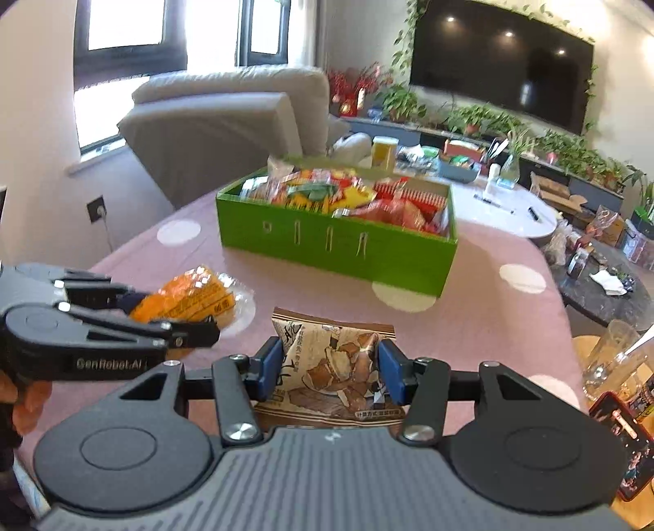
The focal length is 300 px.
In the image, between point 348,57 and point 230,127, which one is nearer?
point 230,127

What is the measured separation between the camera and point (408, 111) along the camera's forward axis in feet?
6.84

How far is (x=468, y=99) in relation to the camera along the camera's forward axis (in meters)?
2.01

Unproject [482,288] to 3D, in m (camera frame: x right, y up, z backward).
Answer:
(0.178, -0.021, -0.325)

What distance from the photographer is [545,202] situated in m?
1.71

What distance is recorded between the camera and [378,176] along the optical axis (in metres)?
0.46

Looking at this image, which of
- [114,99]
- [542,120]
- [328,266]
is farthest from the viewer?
[542,120]

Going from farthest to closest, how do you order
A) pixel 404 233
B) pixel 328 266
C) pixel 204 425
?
pixel 328 266 → pixel 404 233 → pixel 204 425

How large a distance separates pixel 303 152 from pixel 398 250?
51.2cm

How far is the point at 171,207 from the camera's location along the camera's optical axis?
4.377 feet

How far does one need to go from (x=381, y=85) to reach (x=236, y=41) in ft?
3.88

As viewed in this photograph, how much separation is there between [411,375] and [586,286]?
3.042ft

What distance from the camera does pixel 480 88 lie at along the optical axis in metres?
1.90

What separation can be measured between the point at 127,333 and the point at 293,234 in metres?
0.22

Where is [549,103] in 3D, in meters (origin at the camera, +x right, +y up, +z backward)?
(1.779, 1.368, -1.713)

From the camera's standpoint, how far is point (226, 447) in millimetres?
52

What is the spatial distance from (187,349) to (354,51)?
2.68 meters

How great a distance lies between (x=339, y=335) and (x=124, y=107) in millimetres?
1427

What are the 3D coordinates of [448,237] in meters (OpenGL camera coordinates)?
(0.130, 0.038, -0.319)

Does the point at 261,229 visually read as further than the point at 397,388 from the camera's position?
Yes

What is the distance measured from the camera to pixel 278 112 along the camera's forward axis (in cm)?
53.3

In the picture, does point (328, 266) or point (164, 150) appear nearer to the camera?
point (328, 266)

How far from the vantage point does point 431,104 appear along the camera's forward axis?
2.14 metres
